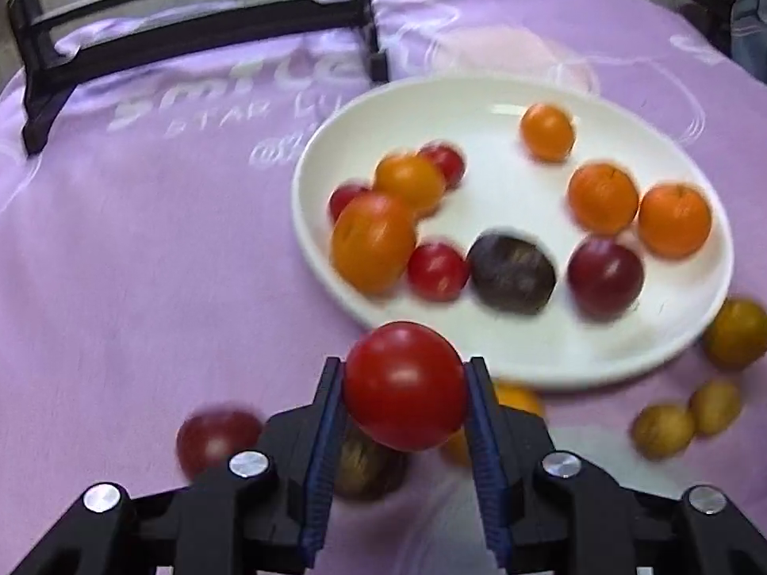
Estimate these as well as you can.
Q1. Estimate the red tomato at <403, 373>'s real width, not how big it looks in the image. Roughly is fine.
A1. 27 mm

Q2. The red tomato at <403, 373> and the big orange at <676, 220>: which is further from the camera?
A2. The big orange

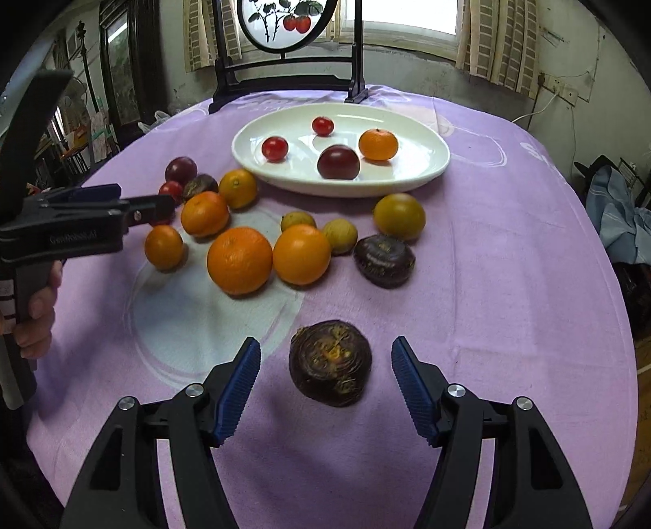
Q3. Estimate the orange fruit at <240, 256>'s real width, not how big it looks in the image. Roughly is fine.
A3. 44 mm

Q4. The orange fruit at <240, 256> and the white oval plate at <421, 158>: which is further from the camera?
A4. The white oval plate

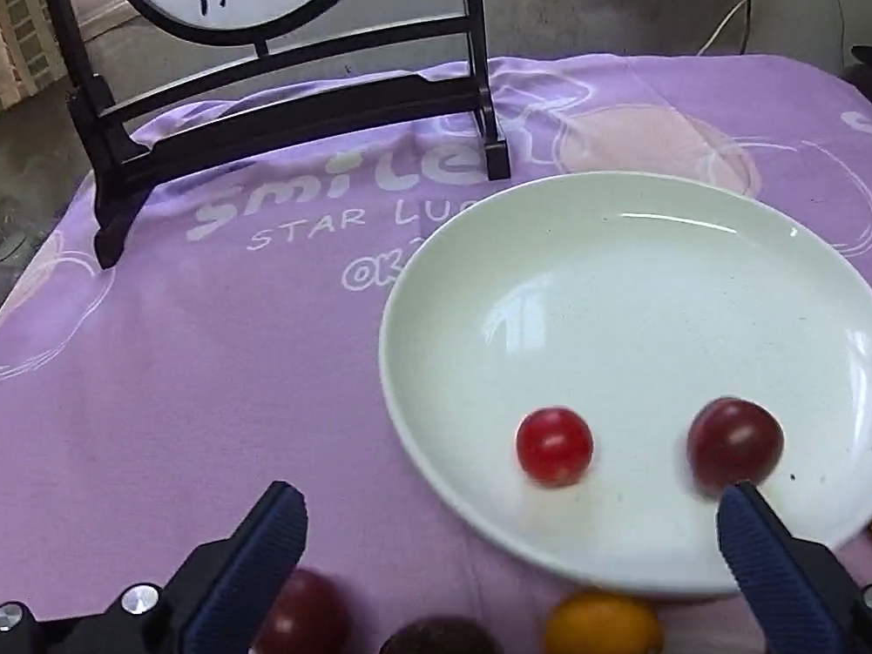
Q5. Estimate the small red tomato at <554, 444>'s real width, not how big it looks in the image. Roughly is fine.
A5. 29 mm

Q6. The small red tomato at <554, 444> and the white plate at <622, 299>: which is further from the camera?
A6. The white plate

